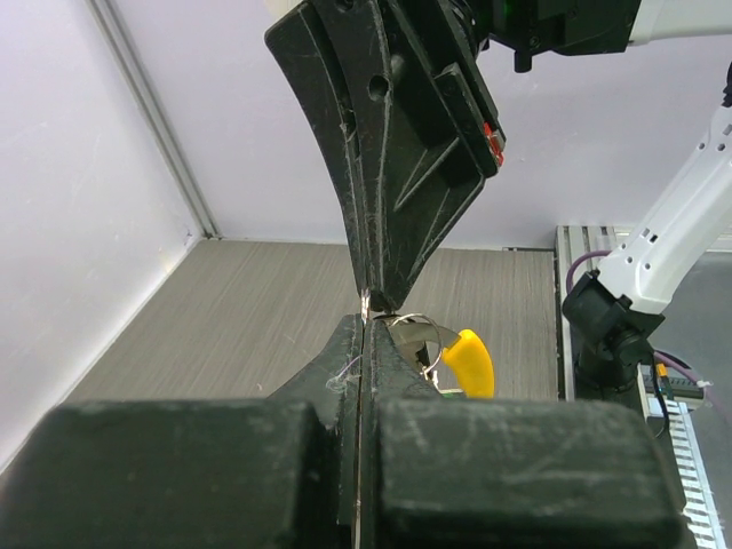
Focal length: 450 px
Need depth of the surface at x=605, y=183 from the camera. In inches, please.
27.7 inches.
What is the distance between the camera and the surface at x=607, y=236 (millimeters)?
737 millimeters.
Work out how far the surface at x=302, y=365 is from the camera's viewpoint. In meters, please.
0.648 meters.
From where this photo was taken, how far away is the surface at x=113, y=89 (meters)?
0.754 meters.
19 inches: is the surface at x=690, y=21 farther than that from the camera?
Nope.
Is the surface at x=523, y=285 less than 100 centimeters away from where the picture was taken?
Yep.
